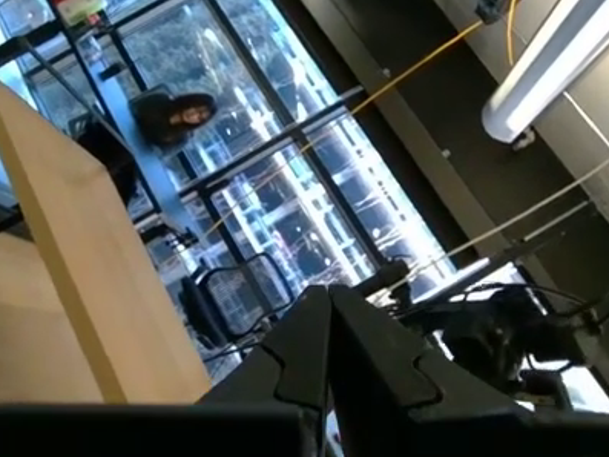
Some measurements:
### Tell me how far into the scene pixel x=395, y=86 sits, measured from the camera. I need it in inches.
137.4

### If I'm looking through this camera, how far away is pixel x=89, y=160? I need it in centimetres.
46.8

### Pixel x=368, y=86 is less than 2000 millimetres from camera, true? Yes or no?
No.

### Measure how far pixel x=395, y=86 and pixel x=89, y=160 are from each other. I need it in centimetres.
326.8

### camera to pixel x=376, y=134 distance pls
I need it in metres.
3.555

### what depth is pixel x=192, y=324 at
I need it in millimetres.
3178

